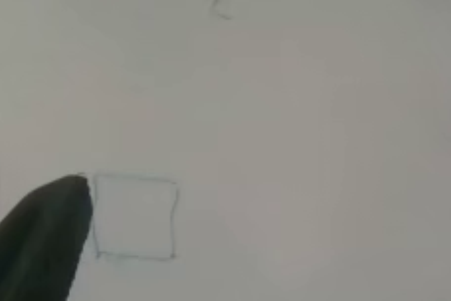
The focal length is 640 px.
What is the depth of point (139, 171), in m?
0.385
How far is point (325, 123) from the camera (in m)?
0.397
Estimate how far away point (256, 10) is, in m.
0.397
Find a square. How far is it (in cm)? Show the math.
Location: (133, 200)
Edges: (133, 255), (136, 176)
Size in pixels = sqrt((136 - 133)^2 + (255 - 176)^2) = 79 px
Real size: about 4.7 cm
Depth = focal length * real size / size in pixels = 640 * 4.7 / 79 = 38.1 cm
